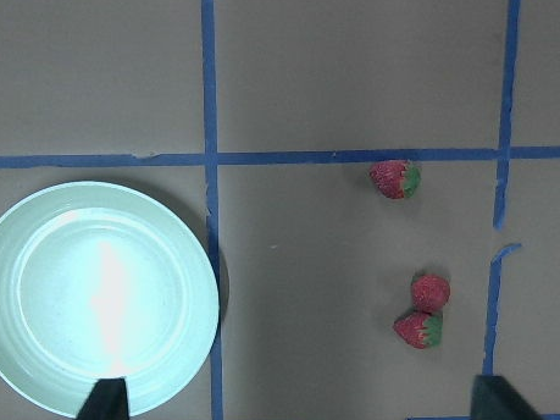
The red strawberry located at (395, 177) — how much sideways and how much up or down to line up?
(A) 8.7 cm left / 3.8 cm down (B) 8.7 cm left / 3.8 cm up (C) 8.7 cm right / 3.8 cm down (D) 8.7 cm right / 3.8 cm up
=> (D) 8.7 cm right / 3.8 cm up
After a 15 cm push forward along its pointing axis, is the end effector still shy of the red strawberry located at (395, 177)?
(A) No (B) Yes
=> (B) Yes
